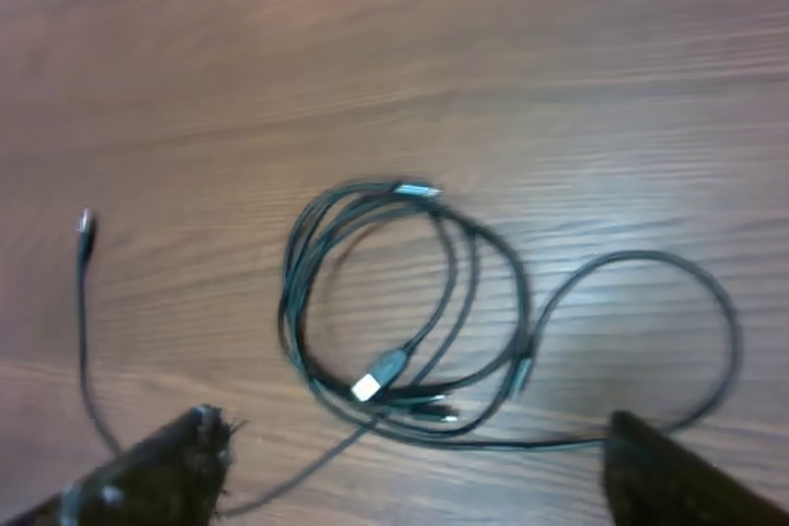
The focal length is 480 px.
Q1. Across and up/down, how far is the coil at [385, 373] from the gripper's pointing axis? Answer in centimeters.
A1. 3 cm left, then 14 cm down

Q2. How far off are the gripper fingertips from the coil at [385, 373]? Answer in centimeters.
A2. 25 cm

